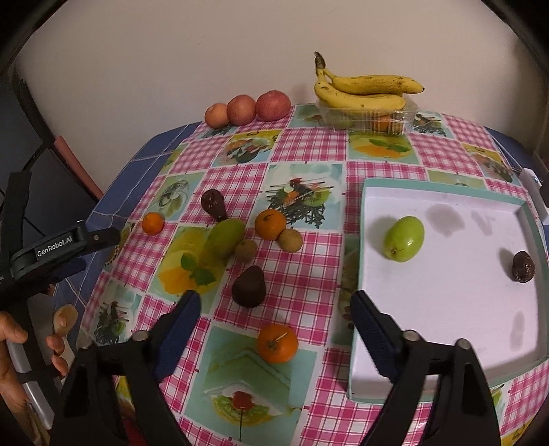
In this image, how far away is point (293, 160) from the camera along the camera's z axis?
12.46 inches

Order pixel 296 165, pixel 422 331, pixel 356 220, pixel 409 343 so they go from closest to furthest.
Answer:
pixel 409 343 < pixel 422 331 < pixel 356 220 < pixel 296 165

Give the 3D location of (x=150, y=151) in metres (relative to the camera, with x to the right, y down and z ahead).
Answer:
(-0.400, -0.273, 0.562)

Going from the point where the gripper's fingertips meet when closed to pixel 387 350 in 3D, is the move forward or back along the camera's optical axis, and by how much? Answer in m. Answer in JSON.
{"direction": "back", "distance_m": 0.064}

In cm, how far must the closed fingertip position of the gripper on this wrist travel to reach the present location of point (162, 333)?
7.5

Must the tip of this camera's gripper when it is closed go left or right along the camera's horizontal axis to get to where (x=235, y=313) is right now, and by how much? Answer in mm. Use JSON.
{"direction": "left", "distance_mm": 41}

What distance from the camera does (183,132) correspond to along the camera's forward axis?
0.558 metres

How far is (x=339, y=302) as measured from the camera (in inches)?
7.50

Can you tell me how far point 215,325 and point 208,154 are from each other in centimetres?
33.6

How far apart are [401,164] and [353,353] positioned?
0.855ft

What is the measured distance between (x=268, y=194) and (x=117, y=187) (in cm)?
51.9

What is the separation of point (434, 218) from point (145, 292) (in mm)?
396

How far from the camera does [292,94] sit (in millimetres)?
440

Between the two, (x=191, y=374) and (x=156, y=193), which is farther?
(x=156, y=193)

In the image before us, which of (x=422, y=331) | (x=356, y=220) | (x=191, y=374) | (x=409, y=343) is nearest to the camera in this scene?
(x=409, y=343)

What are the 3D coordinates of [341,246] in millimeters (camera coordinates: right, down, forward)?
(74, 11, 223)

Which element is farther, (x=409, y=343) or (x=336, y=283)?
(x=336, y=283)

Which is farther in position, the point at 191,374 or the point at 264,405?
the point at 191,374

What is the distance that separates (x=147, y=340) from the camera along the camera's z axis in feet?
0.213

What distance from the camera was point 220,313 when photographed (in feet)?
0.705

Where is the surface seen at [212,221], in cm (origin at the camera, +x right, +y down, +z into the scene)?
(-8.8, -2.1, 29.6)

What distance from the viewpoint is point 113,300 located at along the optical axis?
0.867 ft

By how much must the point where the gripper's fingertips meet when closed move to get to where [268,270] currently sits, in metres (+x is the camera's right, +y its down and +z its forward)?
(-0.007, 0.002, 0.101)

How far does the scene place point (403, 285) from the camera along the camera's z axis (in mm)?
176

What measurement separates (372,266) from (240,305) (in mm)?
139

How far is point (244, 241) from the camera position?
23.7 centimetres

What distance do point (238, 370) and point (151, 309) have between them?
0.148 metres
